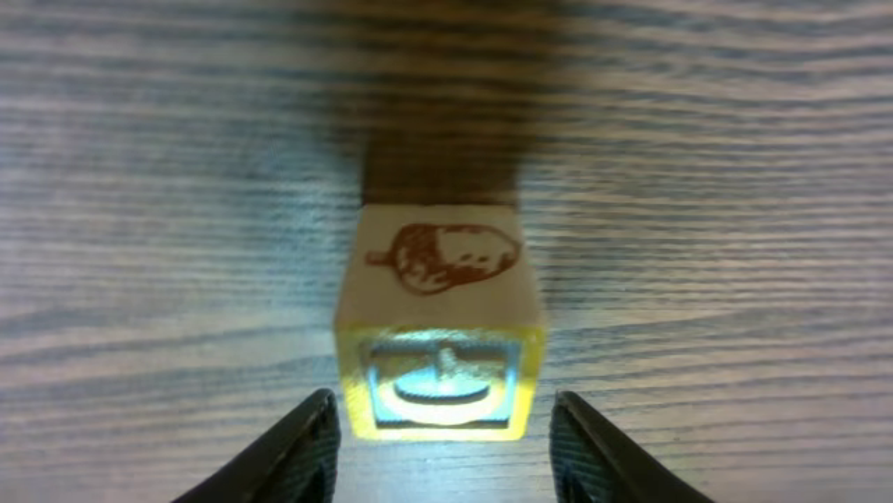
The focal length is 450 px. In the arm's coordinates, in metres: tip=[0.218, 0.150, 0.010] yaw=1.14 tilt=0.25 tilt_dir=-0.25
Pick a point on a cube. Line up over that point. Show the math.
Cube: pixel (438, 319)
Going straight down, the gripper lands at: (441, 415)
Error right in the picture ≈ -0.001 m
Error up in the picture ≈ 0.034 m
Picture right, in the arm's axes = (cos(yaw), sin(yaw)) = (cos(1.14), sin(1.14)) = (0.418, 0.909)
Picture up, in the arm's axes = (-sin(yaw), cos(yaw)) = (-0.909, 0.418)
Move = error right × picture right + error up × picture up = -0.001 × (0.418, 0.909) + 0.034 × (-0.909, 0.418) = (-0.031, 0.013) m
Goal = tip + move = (0.218, 0.150) + (-0.031, 0.013) = (0.187, 0.163) m
Length of the move = √((-0.031)² + 0.013²) = 0.034 m
Lined up to begin with (within 0.02 m)? 0.034 ≥ 0.02, so no
